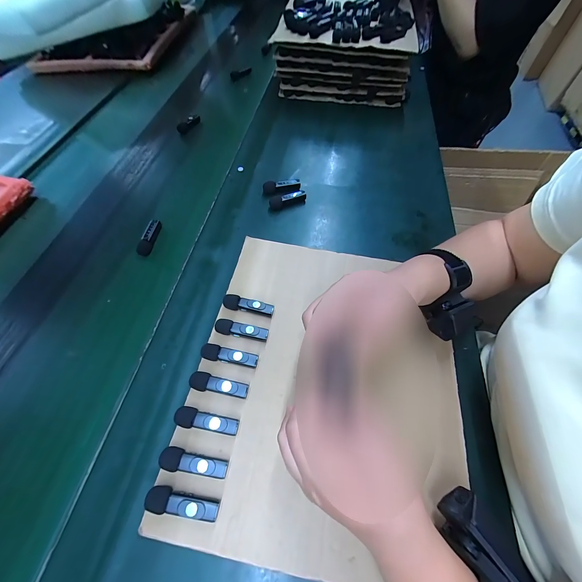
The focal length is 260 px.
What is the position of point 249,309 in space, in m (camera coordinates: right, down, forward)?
(-0.053, 0.024, 0.329)

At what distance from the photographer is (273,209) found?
43.4 cm

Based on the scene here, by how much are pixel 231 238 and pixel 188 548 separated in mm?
356

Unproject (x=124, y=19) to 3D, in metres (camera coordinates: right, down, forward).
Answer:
(-0.447, -0.729, 0.692)

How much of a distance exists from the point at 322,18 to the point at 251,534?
83.2 centimetres

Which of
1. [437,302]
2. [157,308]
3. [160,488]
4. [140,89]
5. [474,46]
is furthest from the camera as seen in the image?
[140,89]

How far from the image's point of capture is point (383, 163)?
1.676ft

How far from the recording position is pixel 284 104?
2.079ft

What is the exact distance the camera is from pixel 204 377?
0.285 meters

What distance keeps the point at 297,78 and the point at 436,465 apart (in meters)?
0.757

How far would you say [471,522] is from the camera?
0.657 feet

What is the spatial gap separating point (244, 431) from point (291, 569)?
115mm

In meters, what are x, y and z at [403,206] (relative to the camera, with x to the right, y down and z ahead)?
(0.195, -0.146, 0.448)

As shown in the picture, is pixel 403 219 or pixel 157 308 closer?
pixel 157 308

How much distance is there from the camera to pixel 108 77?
732 mm

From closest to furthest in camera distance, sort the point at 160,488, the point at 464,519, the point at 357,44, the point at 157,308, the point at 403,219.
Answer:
the point at 464,519 < the point at 160,488 < the point at 157,308 < the point at 403,219 < the point at 357,44

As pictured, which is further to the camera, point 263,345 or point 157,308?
point 157,308

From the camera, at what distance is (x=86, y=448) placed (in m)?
0.276

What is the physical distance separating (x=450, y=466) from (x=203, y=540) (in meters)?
0.244

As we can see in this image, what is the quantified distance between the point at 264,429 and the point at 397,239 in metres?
0.332

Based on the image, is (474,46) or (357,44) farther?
(474,46)

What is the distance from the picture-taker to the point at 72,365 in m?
0.324

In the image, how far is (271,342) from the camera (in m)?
0.318
